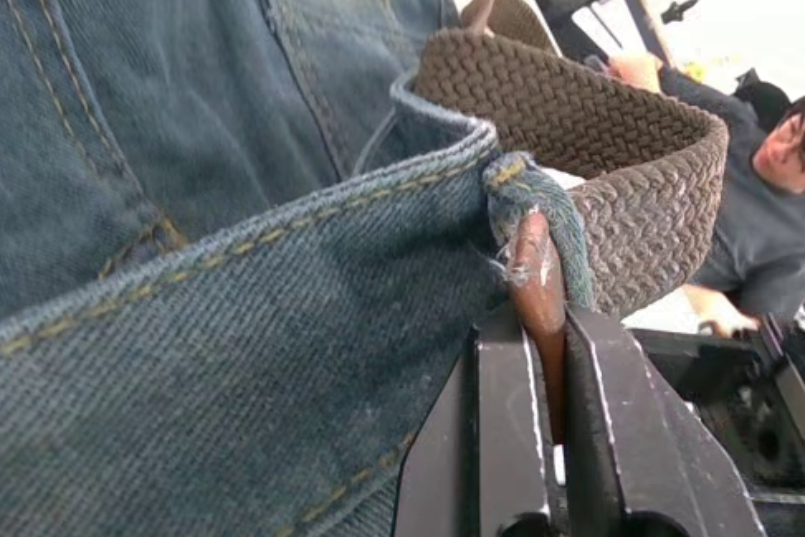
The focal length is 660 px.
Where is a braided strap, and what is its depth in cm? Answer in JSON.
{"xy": [657, 227], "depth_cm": 14.9}
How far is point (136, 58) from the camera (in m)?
0.145
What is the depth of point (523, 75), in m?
0.192
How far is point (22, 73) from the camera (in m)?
0.122
